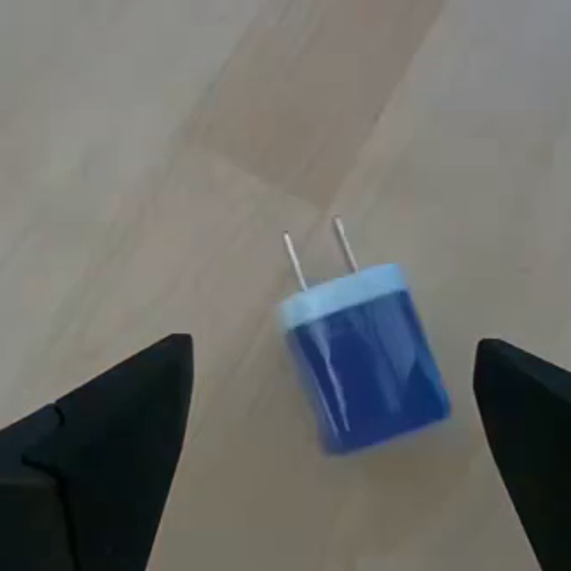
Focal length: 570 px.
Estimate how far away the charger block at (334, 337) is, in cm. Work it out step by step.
True size ~ 2.8 cm
Opposite edges: (291, 352), (414, 311)
Apparent size = sqrt((414 - 291)**2 + (352 - 311)**2) = 130 px
Depth = focal length * true size / apparent size = 570 * 2.8 / 130 = 12.3 cm
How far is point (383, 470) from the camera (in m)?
0.139
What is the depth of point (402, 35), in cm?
17.1
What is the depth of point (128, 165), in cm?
15.9
